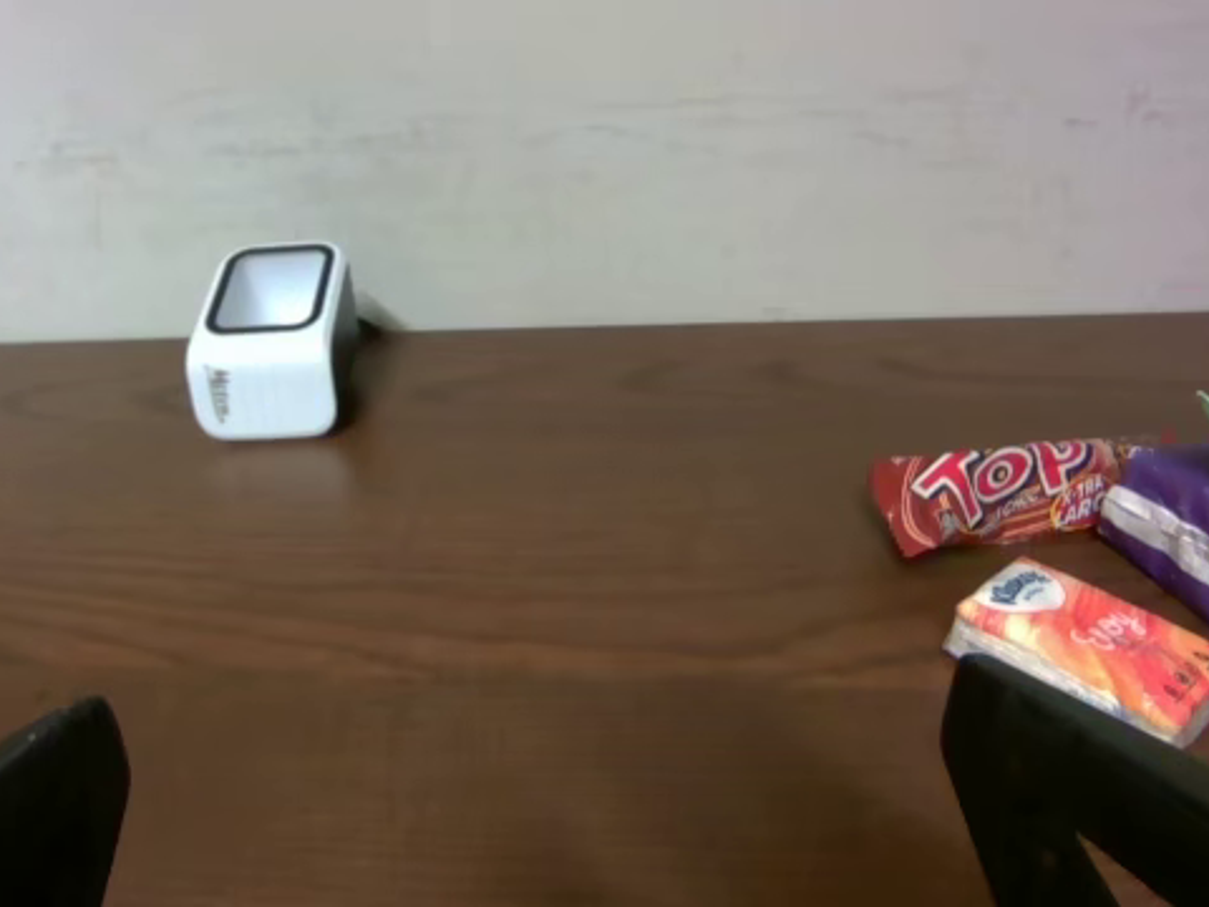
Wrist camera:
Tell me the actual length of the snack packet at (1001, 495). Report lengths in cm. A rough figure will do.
10 cm
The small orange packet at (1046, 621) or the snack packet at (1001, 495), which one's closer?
The small orange packet
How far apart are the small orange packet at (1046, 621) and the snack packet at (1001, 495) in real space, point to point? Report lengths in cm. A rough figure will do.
8 cm
